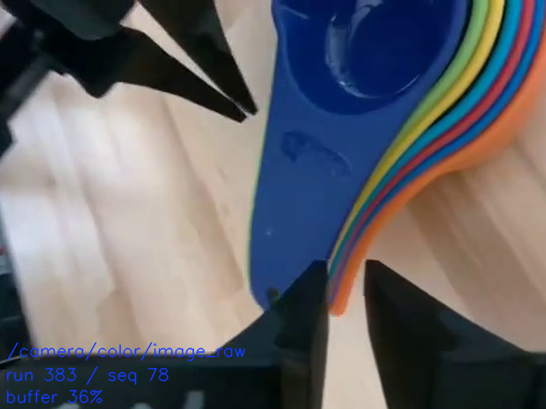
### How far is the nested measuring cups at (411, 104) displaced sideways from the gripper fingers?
right 1.4 centimetres

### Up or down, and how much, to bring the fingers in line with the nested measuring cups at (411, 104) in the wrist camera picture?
up 4.7 centimetres

